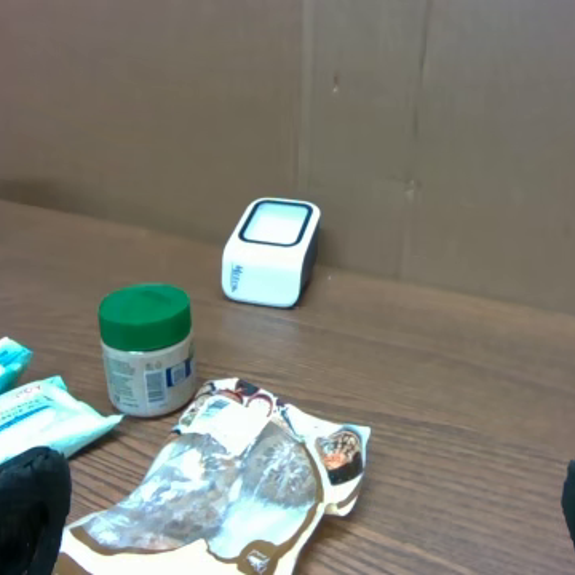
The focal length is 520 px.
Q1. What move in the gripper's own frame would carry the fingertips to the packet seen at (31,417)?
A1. Move 19.4 centimetres to the left, 15.2 centimetres down and 20.3 centimetres forward.

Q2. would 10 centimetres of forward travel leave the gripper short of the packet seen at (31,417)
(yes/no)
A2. yes

